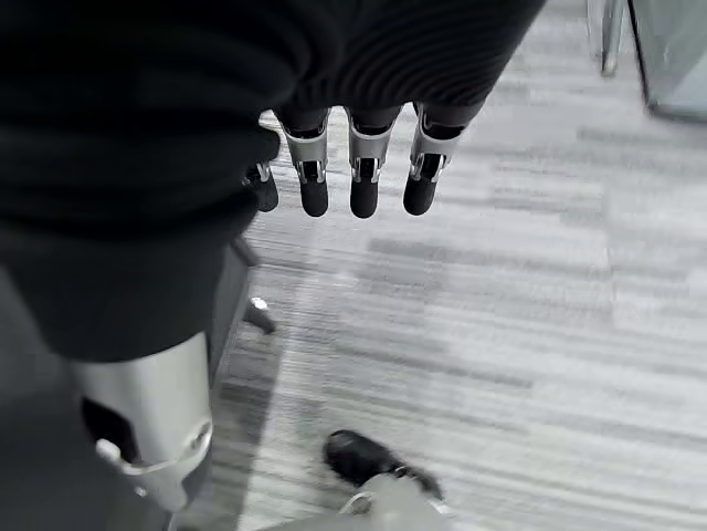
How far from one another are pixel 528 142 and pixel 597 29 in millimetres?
379

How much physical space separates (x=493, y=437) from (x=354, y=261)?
36.5 cm

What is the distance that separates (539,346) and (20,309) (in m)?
0.637

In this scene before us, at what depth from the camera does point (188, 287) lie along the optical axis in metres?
0.061

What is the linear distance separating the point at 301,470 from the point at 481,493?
0.269 m

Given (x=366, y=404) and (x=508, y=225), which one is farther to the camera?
(x=508, y=225)

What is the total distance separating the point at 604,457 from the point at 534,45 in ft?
2.779

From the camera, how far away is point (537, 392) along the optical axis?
0.549 metres

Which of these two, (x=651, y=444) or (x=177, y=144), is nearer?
(x=177, y=144)

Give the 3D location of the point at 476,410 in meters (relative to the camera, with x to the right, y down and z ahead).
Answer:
(0.219, 0.203, 0.547)

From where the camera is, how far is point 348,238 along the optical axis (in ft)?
2.207

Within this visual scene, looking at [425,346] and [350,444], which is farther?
[425,346]

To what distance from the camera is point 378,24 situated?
0.063 meters

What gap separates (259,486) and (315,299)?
12.27 inches

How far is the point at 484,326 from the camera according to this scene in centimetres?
59.0

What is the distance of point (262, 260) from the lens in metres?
0.673

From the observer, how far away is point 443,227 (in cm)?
66.1

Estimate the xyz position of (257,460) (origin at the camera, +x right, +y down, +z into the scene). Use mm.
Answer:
(-125, 286, 555)

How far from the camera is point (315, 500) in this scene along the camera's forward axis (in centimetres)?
53.0

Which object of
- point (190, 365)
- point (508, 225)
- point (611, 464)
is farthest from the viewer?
point (508, 225)

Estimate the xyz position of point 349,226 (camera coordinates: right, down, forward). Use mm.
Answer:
(25, -108, 681)

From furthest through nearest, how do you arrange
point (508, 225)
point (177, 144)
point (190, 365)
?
point (508, 225), point (190, 365), point (177, 144)

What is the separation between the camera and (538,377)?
0.555 m
